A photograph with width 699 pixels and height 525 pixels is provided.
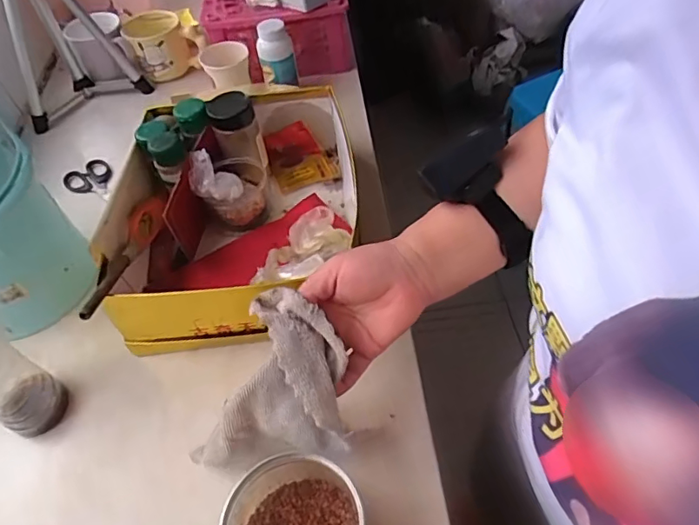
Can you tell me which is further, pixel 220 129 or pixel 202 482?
pixel 220 129

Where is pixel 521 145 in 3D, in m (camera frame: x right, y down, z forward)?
(0.139, -0.095, 0.422)

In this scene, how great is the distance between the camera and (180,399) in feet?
1.691

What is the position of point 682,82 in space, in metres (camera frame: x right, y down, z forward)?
(0.144, -0.078, 0.225)

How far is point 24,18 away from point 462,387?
876 mm

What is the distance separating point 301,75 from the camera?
864mm

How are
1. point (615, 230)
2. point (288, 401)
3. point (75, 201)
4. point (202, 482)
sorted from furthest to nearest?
point (75, 201)
point (202, 482)
point (288, 401)
point (615, 230)

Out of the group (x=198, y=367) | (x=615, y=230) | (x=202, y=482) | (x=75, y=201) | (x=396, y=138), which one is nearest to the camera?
(x=615, y=230)

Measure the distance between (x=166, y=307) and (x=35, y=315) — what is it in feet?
0.647

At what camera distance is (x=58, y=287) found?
57.5 cm

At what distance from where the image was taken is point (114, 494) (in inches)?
18.17

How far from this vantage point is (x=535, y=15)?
5.397 ft

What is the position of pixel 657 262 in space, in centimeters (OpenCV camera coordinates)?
(14.1, 0.0, 23.9)

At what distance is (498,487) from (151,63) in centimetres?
97.0

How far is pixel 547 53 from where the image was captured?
1.931 m

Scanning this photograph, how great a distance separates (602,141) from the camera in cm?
26.6

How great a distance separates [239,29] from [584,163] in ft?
2.150

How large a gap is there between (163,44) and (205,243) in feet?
1.313

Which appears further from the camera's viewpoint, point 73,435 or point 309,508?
point 73,435

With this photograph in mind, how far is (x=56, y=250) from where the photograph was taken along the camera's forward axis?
561 mm

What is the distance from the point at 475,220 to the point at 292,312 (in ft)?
0.528

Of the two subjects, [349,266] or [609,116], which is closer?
[609,116]

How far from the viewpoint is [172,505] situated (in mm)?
452
